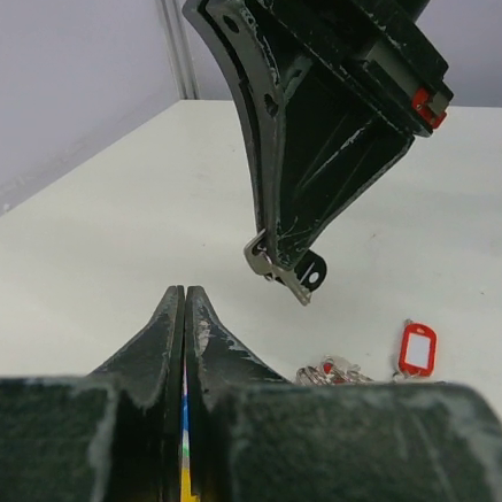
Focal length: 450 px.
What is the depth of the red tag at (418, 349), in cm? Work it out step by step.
Actual span ≈ 2.3 cm
Edges: (401, 348), (435, 351)
Span in the image = sqrt((435 - 401)^2 + (351 - 348)^2) = 34 px
Distance = focal length * actual span / span in the image = 450 * 2.3 / 34 = 30.4 cm
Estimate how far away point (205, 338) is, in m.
0.097
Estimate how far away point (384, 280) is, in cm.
38.0
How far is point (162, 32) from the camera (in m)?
0.861
